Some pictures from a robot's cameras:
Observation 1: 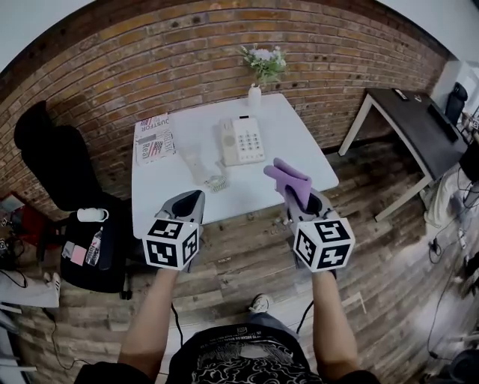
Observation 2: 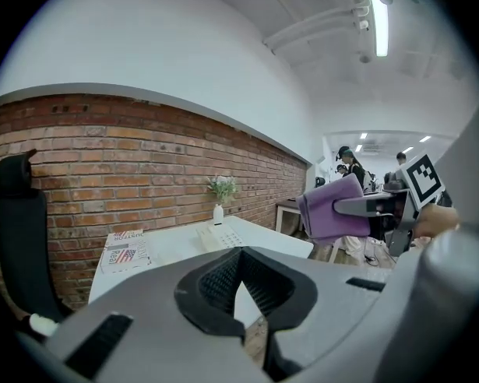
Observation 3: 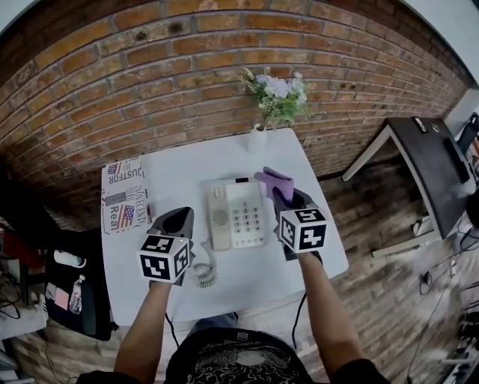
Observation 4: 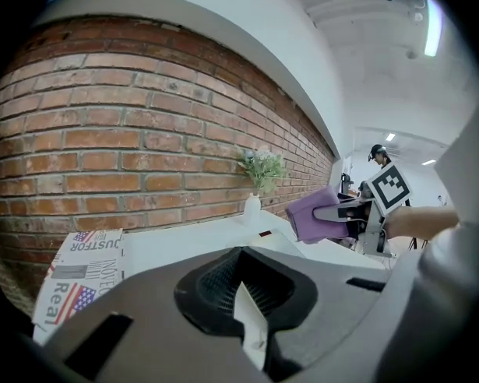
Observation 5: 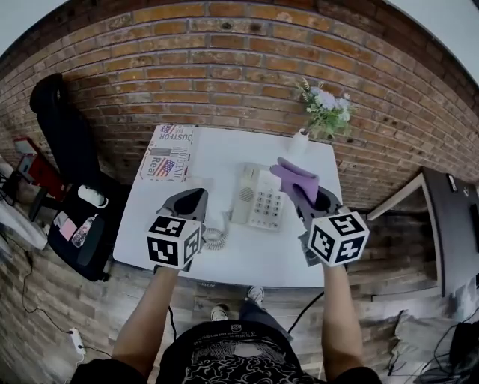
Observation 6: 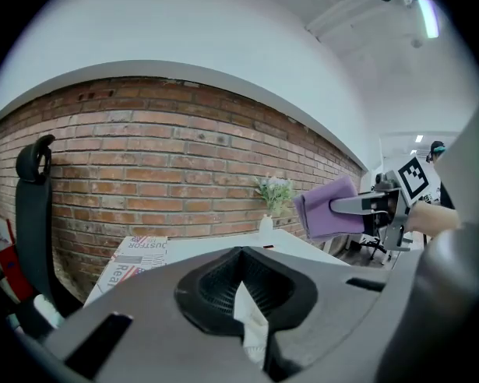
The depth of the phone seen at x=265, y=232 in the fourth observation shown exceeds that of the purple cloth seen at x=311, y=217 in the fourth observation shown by 4.4 centimeters.
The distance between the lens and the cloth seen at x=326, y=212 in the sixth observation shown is 19.8 centimeters.
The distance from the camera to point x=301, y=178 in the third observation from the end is 94.5 centimeters.
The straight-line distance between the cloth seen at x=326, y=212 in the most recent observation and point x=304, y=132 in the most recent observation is 75.4 centimeters.
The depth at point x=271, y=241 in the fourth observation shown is 26.2 centimeters.
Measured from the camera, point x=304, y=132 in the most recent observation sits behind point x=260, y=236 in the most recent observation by 18.8 centimeters.
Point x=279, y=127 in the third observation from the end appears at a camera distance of 60.4 centimeters.
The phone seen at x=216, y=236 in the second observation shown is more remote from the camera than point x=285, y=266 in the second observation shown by 40.1 centimeters.
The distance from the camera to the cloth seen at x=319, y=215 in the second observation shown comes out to 20.1 centimeters.
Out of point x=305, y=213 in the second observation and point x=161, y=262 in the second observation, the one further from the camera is point x=161, y=262 in the second observation.
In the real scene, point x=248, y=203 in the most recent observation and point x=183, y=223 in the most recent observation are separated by 32.4 centimeters, point to point.
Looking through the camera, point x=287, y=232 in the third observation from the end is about 43.8 centimeters away.
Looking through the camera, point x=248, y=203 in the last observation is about 59.4 centimeters away.
